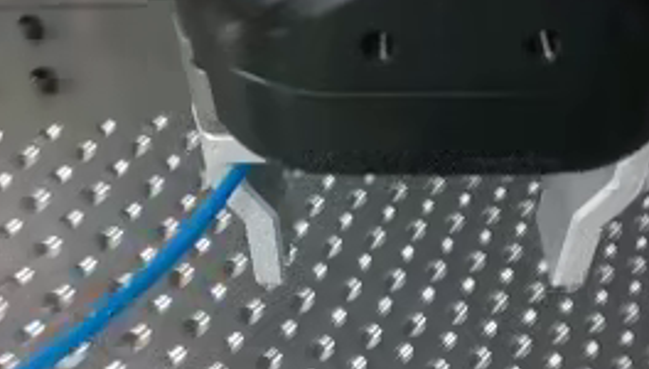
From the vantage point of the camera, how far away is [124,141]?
0.296 m

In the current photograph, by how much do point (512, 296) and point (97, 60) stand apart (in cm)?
19.7

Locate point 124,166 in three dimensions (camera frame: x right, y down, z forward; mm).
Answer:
(-76, -7, 288)

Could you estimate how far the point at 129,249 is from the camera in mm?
267

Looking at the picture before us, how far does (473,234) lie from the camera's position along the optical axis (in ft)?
1.037

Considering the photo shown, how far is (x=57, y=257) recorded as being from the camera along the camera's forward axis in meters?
0.258

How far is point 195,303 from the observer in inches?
10.29

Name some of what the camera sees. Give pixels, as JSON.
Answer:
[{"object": "blue cable", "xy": [104, 311]}]

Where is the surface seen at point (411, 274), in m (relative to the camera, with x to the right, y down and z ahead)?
(0.035, 0.036, 0.295)

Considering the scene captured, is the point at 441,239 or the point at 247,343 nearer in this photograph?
the point at 247,343

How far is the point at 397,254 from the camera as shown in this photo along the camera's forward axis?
11.76 inches

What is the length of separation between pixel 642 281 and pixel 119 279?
0.224 m

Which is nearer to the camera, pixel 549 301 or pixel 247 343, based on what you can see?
pixel 247 343

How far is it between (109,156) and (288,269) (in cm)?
8.1

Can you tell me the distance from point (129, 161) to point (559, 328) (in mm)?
184

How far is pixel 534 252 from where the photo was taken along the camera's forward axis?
0.321 m

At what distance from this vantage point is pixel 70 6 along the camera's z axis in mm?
333

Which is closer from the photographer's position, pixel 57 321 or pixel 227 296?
pixel 57 321
